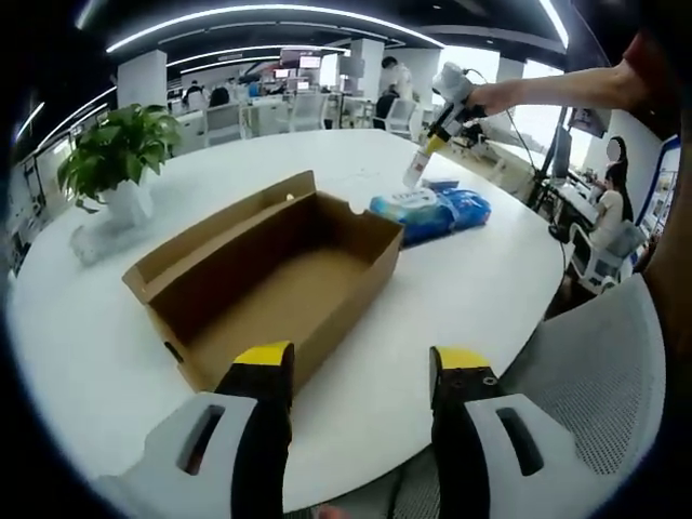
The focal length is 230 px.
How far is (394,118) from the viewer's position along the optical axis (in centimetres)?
277.2

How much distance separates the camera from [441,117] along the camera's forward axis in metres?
0.40

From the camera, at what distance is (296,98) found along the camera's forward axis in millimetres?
2128

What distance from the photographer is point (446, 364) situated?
0.288ft

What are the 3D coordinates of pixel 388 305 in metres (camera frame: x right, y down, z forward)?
(0.045, 0.074, 0.304)

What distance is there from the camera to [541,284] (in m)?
0.36

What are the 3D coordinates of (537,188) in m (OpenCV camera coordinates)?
(0.826, -0.282, 0.768)

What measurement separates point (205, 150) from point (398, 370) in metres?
1.08

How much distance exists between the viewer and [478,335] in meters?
0.27

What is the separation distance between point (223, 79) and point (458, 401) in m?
6.62

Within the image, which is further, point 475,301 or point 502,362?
point 475,301

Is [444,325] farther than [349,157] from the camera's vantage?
No

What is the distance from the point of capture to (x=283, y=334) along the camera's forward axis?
0.25 meters

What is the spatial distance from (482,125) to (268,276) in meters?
5.13

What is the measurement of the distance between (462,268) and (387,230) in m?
0.17

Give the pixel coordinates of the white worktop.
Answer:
(454, 293)

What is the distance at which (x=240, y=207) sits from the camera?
0.39 m

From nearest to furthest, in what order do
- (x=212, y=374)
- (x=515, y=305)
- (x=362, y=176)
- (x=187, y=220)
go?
(x=212, y=374)
(x=515, y=305)
(x=187, y=220)
(x=362, y=176)
